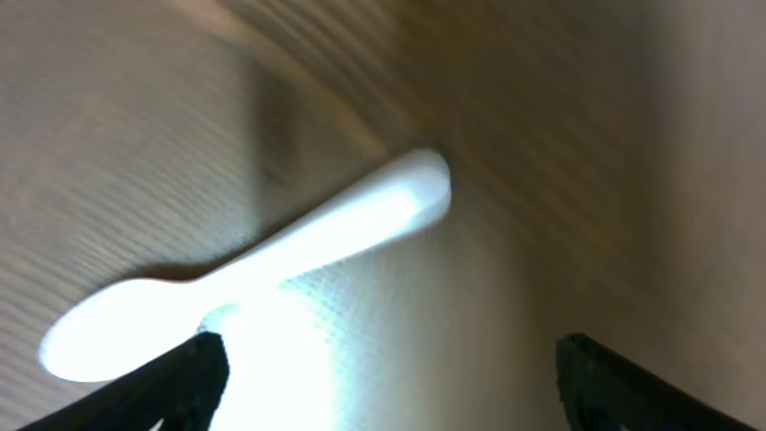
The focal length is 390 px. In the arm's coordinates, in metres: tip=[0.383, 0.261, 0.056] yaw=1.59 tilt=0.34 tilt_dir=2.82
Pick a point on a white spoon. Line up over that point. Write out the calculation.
White spoon: at (141, 315)
Where the gripper would land: (364, 276)
Offset right in the picture ≈ -0.088 m
Offset up in the picture ≈ -0.013 m
Picture right, in the arm's axes = (cos(yaw), sin(yaw)) = (cos(1.59), sin(1.59)) = (-0.019, 1.000)
Picture up, in the arm's axes = (-sin(yaw), cos(yaw)) = (-1.000, -0.019)
Move = offset right × picture right + offset up × picture up = -0.088 × (-0.019, 1.000) + (-0.013) × (-1.000, -0.019) = (0.015, -0.088) m
Goal = tip + move = (0.383, 0.261) + (0.015, -0.088) = (0.398, 0.173) m
Length of the move = √(0.015² + (-0.088)²) = 0.089 m
Lined up already (within 0.02 m)? 0.089 ≥ 0.02, so no
